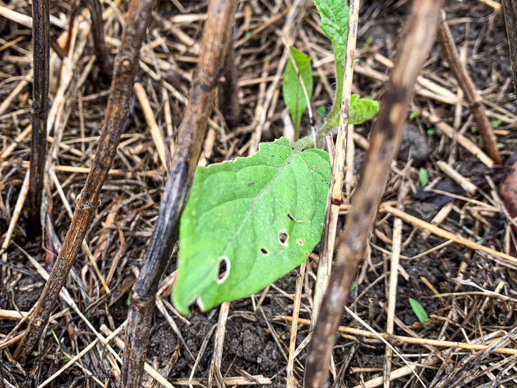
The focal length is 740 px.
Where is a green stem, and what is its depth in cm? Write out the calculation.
Pixel: (330, 117)
Opposite edges: (308, 149), (334, 44)
Span in pixels = √((334 - 308)² + (149 - 44)²) = 108 px
Real span ≈ 5.0 cm
Distance from the camera = focal length · real span / span in pixels = 740 · 5.0 / 108 = 34.3 cm
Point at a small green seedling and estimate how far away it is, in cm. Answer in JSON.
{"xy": [280, 174], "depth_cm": 29.4}
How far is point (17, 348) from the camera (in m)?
0.321
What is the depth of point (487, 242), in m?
0.370
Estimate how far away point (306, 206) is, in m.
0.289
